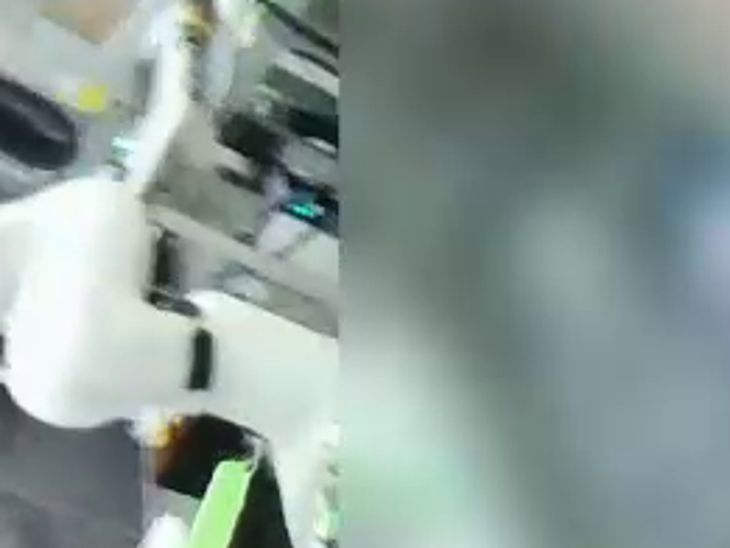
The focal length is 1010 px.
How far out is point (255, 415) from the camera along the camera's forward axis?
0.949 meters

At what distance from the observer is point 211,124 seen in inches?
89.84

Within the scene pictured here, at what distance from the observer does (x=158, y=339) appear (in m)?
0.869

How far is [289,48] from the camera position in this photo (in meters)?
2.195

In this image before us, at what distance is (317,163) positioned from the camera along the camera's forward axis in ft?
8.212

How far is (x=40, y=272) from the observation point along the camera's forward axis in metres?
0.834

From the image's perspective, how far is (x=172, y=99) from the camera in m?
2.348
